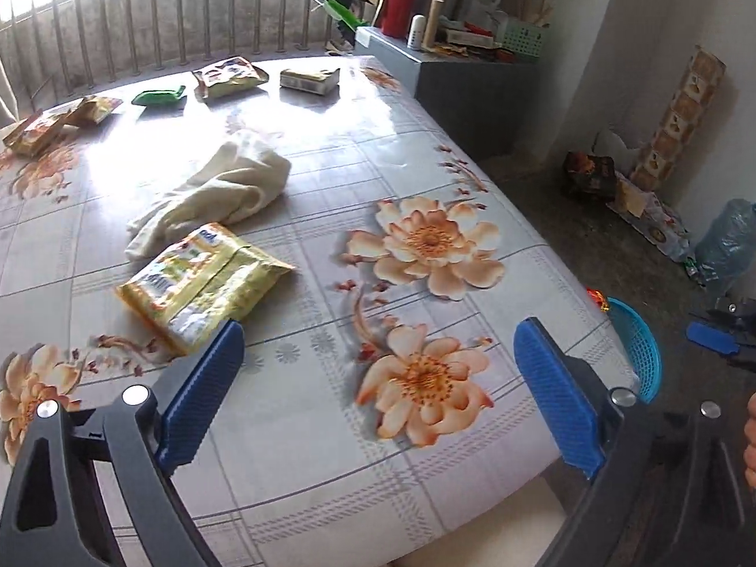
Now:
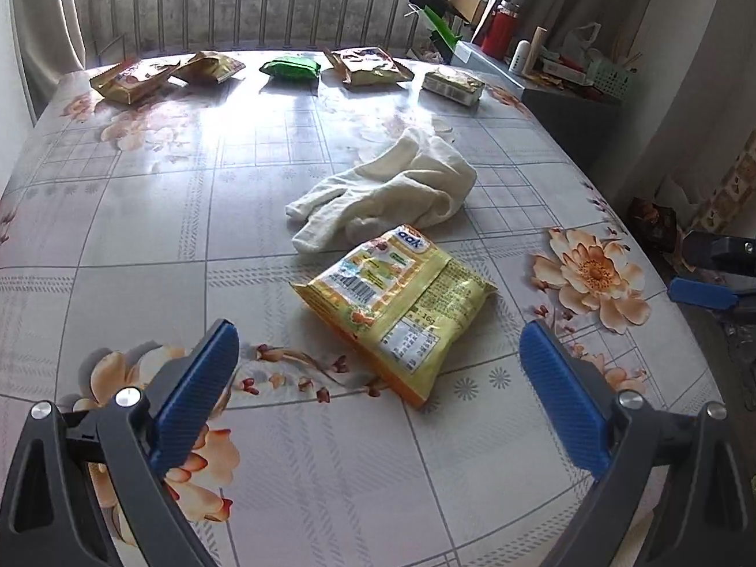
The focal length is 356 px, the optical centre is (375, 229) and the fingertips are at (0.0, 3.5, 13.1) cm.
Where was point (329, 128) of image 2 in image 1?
[183, 145]
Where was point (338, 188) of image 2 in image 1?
[166, 200]
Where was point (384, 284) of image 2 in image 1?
[180, 277]
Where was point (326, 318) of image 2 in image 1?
[138, 309]
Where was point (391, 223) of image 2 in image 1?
[201, 223]
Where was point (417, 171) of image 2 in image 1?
[231, 171]
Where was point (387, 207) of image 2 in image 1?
[199, 210]
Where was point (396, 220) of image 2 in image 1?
[206, 220]
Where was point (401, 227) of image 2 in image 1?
[204, 226]
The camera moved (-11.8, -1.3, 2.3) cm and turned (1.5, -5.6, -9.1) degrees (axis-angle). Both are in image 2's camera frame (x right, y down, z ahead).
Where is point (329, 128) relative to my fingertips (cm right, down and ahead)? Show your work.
Same point in image 1: (183, 145)
Lens distortion: too large to triangulate
Depth by eye ≈ 33.6 cm
Right of the camera ≈ -4.5 cm
Down from the camera ≈ -9.8 cm
From the fingertips = (right, down, depth) - fingertips = (-4.5, -9.8, 33.6) - (0.0, 3.5, 13.1) = (-4.5, -13.3, 20.5) cm
If I closed now, would that point be between the fingertips? no
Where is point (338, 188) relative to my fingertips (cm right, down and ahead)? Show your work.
Same point in image 1: (166, 200)
Lens distortion: too large to triangulate
Depth by eye ≈ 26.3 cm
Right of the camera = (x - centre x) × depth / focal length = (338 - 375) × 26.3 / 356 = -2.7 cm
Down from the camera = (y - centre y) × depth / focal length = (188 - 229) × 26.3 / 356 = -3.0 cm
From the fingertips = (right, down, depth) - fingertips = (-2.7, -3.0, 26.3) - (0.0, 3.5, 13.1) = (-2.7, -6.5, 13.2) cm
If I closed now, would that point be between the fingertips? no
